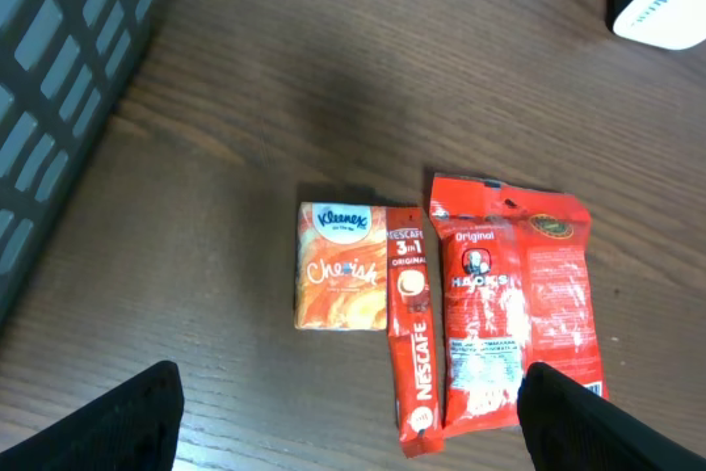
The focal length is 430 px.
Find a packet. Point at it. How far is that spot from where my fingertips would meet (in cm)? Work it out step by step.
Where the fingertips would meet: at (342, 386), depth ≈ 9.5 cm
Packet: at (511, 228), depth ≈ 27.1 cm
Ahead = object depth - fingertip depth = 27.1 - 9.5 = 17.6 cm
Right of the fingertips ≈ 10.5 cm
Down from the fingertips ≈ -3.8 cm
Distance = √(ahead² + right² + down²) = √(17.6² + 10.5² + (-3.8)²) = 20.8 cm
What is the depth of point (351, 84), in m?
0.304
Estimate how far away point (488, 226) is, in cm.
27.1
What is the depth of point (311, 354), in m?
0.264
